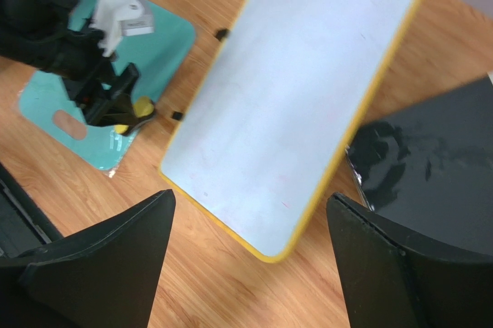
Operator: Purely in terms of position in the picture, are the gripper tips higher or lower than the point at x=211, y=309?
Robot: Higher.
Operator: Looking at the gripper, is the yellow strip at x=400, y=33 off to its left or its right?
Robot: Right.
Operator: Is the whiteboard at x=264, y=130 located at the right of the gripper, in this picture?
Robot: Yep.
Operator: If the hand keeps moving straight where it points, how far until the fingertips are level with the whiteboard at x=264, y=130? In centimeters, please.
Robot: About 16.8 cm.
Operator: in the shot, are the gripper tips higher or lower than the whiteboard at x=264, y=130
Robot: Lower.
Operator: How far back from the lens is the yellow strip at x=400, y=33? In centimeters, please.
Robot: About 26.8 cm.
